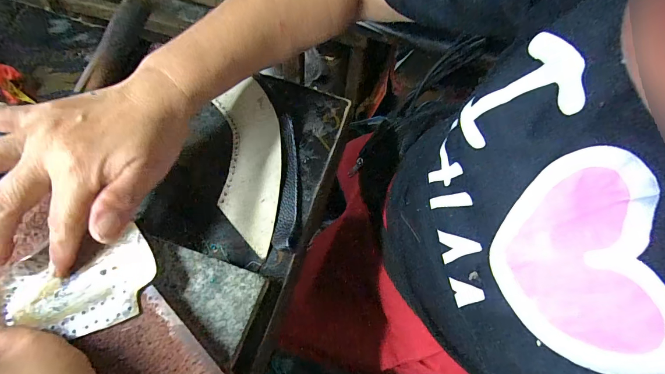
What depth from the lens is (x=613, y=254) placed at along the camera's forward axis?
17.3 centimetres

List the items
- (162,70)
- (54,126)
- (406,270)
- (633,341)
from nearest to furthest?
1. (633,341)
2. (54,126)
3. (162,70)
4. (406,270)

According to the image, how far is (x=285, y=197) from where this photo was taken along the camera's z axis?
0.296 m

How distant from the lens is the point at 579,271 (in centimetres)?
19.1

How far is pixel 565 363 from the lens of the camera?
0.174m

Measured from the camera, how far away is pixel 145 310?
22.3cm

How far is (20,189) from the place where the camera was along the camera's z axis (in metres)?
0.197

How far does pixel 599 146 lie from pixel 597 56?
0.047 meters

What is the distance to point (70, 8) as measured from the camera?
116.9 cm

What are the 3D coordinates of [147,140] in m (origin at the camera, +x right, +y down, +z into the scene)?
(-0.121, -0.030, 0.216)

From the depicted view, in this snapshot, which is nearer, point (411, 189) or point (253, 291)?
point (253, 291)

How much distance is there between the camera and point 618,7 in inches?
6.26

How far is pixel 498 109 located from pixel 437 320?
184 mm

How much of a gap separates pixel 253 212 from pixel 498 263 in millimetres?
195

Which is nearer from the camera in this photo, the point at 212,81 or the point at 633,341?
the point at 633,341

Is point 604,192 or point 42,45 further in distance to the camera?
point 42,45

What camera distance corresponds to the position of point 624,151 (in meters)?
0.170

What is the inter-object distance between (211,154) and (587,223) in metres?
0.301

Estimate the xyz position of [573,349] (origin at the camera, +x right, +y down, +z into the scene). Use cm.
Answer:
(12.7, 8.6, 17.4)

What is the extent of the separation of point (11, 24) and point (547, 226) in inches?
22.13

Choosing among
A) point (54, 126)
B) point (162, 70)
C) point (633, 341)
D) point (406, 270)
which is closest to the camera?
point (633, 341)

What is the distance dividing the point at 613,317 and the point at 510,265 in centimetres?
6.3

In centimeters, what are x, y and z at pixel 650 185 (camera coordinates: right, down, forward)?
(15.2, -0.1, 15.8)
